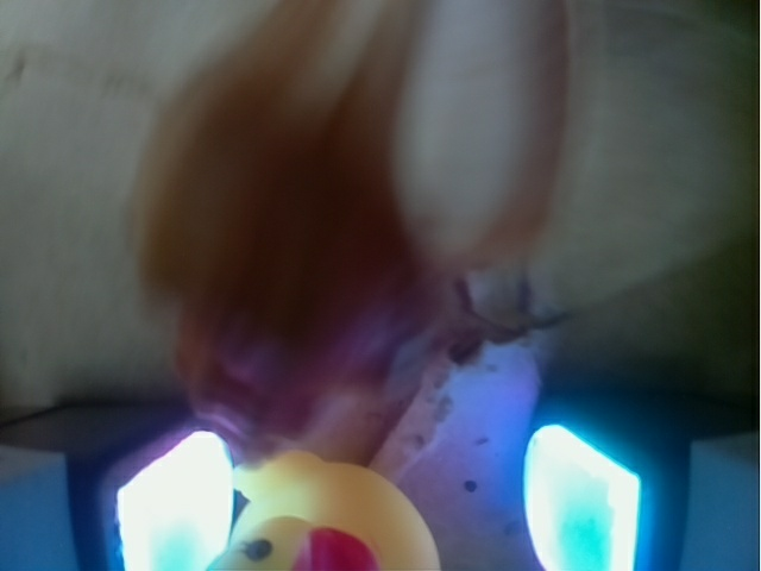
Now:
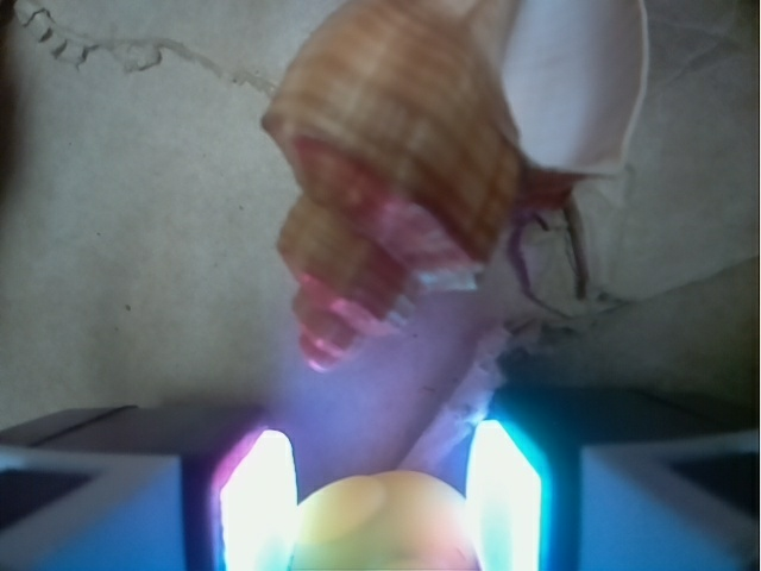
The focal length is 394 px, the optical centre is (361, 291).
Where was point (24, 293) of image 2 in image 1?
out of view
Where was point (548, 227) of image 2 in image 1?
moved
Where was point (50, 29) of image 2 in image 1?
out of view
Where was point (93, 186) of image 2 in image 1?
out of view
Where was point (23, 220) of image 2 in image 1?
out of view
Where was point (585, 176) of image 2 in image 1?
moved
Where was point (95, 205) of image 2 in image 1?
out of view
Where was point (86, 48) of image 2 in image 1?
out of view
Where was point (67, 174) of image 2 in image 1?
out of view
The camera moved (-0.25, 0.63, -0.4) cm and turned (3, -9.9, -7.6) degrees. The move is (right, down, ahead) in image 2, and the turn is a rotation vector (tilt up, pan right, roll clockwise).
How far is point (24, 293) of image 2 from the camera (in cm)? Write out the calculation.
In image 1: out of view, so can't triangulate
Depth ~ 6.9 cm
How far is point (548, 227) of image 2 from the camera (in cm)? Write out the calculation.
In image 1: it moved, so can't triangulate
Depth ~ 5.5 cm
